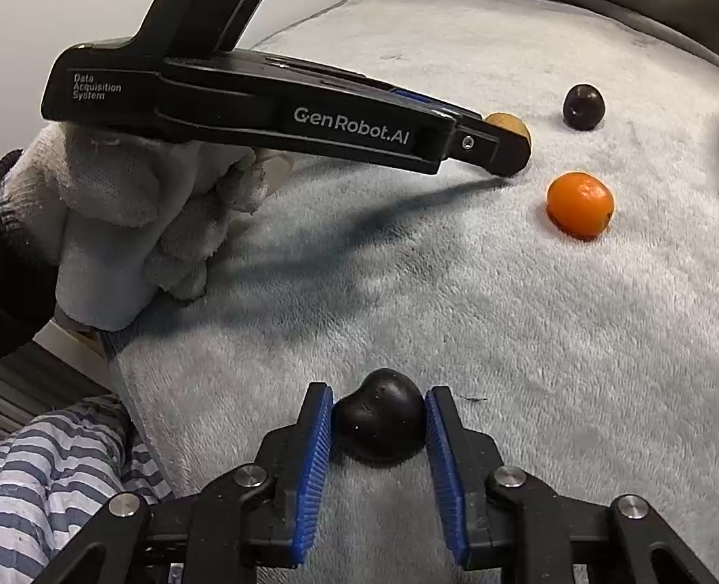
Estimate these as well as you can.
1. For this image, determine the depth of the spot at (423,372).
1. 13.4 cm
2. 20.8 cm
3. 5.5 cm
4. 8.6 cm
1
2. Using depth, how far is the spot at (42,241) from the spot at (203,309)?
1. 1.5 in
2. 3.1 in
2
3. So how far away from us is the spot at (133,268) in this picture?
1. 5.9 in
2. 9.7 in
1
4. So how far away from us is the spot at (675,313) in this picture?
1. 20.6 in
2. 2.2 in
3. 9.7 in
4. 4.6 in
4
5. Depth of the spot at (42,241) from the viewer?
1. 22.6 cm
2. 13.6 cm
2
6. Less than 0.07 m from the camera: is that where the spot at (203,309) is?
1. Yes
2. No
2
